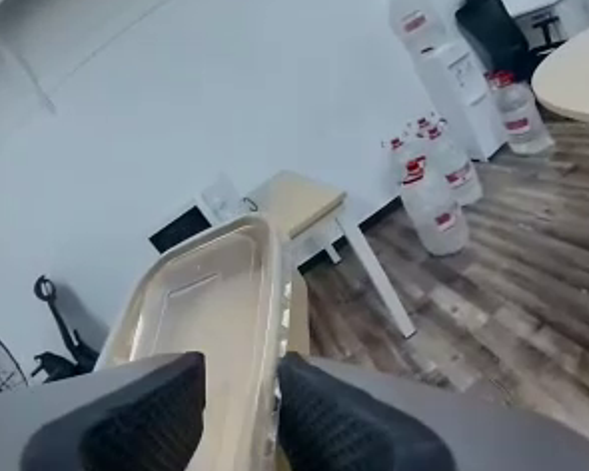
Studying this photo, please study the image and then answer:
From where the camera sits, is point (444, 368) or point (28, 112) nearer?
point (444, 368)

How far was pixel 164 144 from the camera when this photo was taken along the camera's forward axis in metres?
1.96

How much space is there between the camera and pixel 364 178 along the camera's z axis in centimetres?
236.4

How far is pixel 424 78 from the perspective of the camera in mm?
2210

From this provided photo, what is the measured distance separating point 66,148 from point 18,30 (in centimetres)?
106.4

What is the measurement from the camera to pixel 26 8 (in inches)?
54.57

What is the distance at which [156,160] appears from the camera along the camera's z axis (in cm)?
198.0

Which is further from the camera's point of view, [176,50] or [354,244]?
[176,50]

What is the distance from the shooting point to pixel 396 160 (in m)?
2.15

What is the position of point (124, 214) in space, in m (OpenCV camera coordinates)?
(-1.254, -0.145, 2.028)

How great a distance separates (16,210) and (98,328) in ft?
3.99

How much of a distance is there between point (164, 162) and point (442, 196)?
1.79 metres

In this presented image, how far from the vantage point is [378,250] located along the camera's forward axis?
2175mm

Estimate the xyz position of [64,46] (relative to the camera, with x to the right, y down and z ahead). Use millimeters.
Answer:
(-1632, -1388, 1580)

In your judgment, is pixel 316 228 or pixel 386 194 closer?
pixel 316 228

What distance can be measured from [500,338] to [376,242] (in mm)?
1211

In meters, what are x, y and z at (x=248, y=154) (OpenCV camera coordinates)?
(-0.321, -0.582, 2.120)

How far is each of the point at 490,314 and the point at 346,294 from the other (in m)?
0.89

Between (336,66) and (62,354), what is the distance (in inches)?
133.31

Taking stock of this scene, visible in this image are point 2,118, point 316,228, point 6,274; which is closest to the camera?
point 316,228

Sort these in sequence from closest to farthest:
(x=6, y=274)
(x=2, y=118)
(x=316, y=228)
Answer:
(x=316, y=228) → (x=2, y=118) → (x=6, y=274)

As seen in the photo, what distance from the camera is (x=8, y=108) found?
1577 mm

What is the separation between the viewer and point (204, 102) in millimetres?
1951
